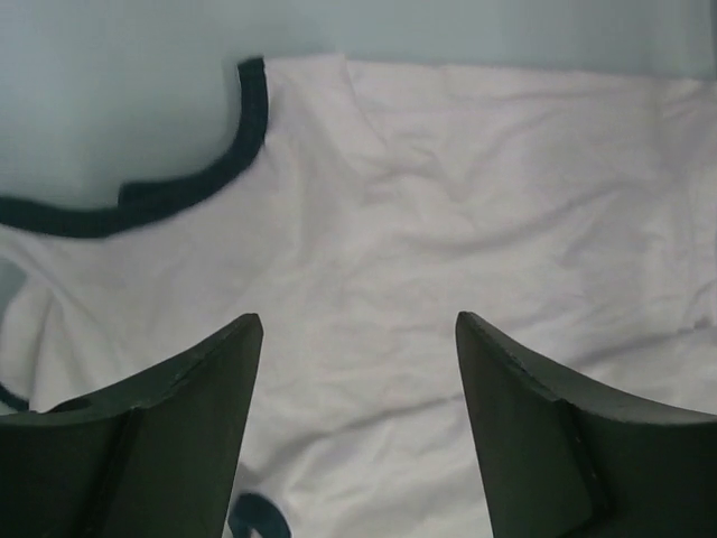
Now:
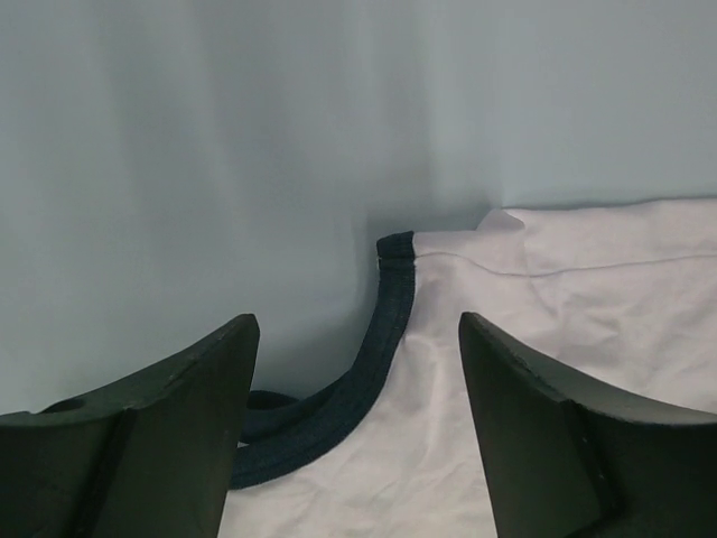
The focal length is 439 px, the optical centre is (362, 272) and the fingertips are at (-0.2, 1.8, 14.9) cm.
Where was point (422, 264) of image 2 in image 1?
[271, 75]
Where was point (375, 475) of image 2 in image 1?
[244, 238]
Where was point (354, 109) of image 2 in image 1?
out of view
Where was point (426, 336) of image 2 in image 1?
[281, 139]
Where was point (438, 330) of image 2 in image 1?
[291, 136]
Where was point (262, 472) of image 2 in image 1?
[145, 213]
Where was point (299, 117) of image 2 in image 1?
out of view
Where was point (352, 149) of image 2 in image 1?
out of view
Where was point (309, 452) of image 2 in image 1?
[185, 199]
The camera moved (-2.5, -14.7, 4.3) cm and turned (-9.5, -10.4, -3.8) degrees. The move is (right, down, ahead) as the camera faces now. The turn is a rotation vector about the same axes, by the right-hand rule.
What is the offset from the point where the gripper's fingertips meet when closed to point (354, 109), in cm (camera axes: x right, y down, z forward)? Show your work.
In image 1: out of view, so can't triangulate
Depth by eye ≈ 18.5 cm
Right of the camera = (x − centre x) × depth ÷ focal length = (354 − 362) × 18.5 ÷ 439 = -0.3 cm
Down from the camera = (y − centre y) × depth ÷ focal length = (109 − 272) × 18.5 ÷ 439 = -6.9 cm
Offset = (right, down, depth) − fingertips = (-0.3, -6.9, 18.5) − (-0.2, 1.8, 14.9) = (-0.1, -8.7, 3.6) cm
Would the fingertips close on that exact spot? no
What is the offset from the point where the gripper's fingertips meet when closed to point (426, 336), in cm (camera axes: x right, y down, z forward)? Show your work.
In image 1: (281, 139)
Lens distortion: small
Without the rotation = (281, 139) rotated by (9.5, 10.4, 3.8) degrees = (371, 54)
Parallax in y = 54 − 336 = -282 px
Pixels from centre = 54 − 272 = -218 px
Depth = (focal length × move down − pixels from centre × move ahead) ÷ parallax = (439 × (-14.7) − (-218) × 4.3) ÷ (-282) = (-6453.3 − (-937.4)) ÷ (-282) = -5515.9 ÷ (-282) = 19.6 cm
Right of the camera = (x − centre x) × depth ÷ focal length = (426 − 362) × 19.6 ÷ 439 = 2.9 cm
Down from the camera = (y − centre y) × depth ÷ focal length = (336 − 272) × 19.6 ÷ 439 = 2.9 cm
Offset = (right, down, depth) − fingertips = (2.9, 2.9, 19.6) − (-0.2, 1.8, 14.9) = (3.1, 1.1, 4.7) cm
Would the fingertips close on that exact spot? no
